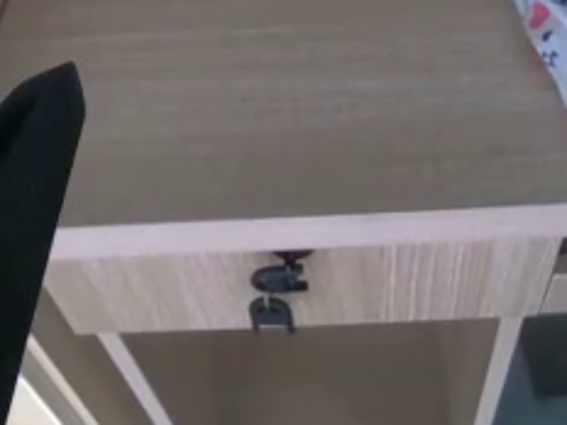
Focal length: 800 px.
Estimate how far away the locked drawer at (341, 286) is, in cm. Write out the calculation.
True span ≈ 27.9 cm
Edge pixels: (55, 299), (548, 278)
Span in the image = √((548 − 55)² + (299 − 278)²) = 493 px
Depth = focal length × true span ÷ span in the image = 800 × 27.9 ÷ 493 = 45.3 cm
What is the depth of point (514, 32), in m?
0.436
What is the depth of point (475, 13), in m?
0.447
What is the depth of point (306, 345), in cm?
89.9
